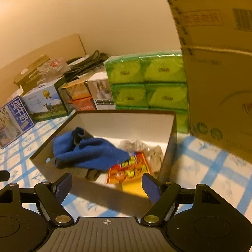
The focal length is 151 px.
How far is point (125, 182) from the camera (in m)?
0.324
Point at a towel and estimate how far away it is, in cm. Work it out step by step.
Pixel: (87, 153)
Opposite edges: (53, 146), (124, 151)
Size in pixels = √((124 - 53)² + (151 - 146)²) = 71 px
Actual size ≈ 20.6 cm
Distance from the camera = focal length × actual size / size in pixels = 151 × 20.6 / 71 = 43.8 cm
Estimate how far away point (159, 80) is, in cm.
39.4
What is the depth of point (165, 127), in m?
0.390
